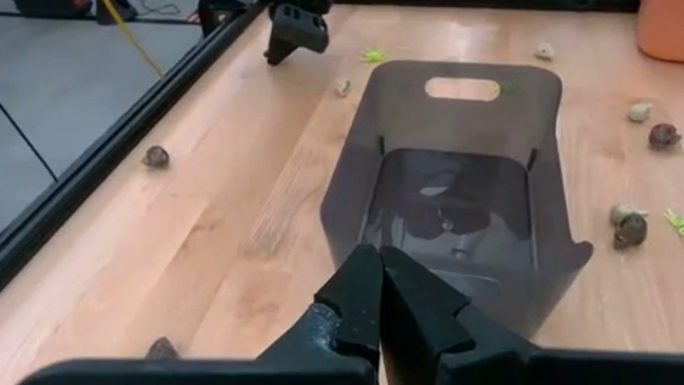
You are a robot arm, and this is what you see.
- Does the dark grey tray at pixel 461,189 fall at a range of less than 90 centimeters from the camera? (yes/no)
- Yes
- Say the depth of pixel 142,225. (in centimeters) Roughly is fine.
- Pixel 142,225 sits 38 centimeters from the camera.
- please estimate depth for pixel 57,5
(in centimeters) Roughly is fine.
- The camera is separated from pixel 57,5 by 326 centimeters.
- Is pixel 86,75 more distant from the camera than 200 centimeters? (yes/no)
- Yes
